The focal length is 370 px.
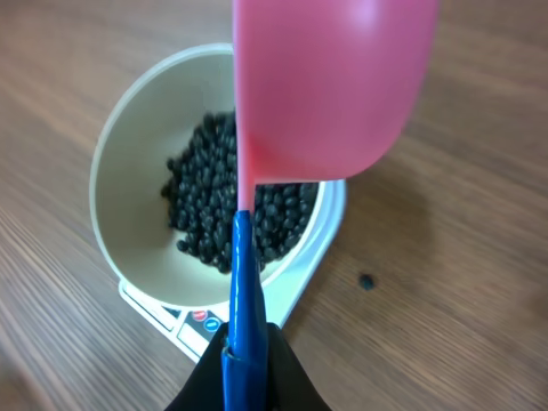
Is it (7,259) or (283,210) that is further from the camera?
(7,259)

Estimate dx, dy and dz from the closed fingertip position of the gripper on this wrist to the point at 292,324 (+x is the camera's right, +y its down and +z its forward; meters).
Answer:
(0.021, 0.061, 0.204)

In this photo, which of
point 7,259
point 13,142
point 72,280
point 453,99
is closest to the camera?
point 453,99

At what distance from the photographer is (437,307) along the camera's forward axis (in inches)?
10.51

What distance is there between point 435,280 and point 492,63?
0.164 metres

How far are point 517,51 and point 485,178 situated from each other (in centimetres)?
9.5

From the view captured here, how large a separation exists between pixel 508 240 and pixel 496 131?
0.253ft

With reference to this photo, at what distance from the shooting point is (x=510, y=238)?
10.17 inches

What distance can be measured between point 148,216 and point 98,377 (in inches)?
7.50

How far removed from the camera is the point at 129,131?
270mm

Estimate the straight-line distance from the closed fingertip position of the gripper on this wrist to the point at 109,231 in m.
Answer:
0.195

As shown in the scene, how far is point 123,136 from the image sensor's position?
268 millimetres

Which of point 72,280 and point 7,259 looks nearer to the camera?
point 72,280

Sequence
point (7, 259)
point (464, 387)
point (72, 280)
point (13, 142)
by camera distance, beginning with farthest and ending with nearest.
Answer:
point (13, 142) > point (7, 259) > point (72, 280) > point (464, 387)

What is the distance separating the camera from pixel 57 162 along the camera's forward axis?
0.421 m

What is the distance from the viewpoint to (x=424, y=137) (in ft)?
0.942

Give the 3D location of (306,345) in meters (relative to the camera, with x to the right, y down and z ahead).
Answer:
(0.025, 0.110, 0.293)

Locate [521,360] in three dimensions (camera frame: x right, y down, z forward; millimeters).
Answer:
(159, 99, 246)

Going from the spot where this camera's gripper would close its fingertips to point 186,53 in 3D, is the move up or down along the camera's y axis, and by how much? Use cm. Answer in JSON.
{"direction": "up", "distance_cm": 13.8}

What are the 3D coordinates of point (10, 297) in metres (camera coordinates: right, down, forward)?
(-0.310, 0.108, 0.414)

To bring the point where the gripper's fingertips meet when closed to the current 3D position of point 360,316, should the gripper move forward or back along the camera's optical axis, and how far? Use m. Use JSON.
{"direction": "forward", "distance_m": 0.189}

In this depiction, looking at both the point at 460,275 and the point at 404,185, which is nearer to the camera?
the point at 460,275

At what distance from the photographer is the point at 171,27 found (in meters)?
0.394

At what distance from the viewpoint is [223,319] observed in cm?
29.6

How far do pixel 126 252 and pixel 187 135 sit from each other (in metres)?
0.107

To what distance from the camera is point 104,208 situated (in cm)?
25.9
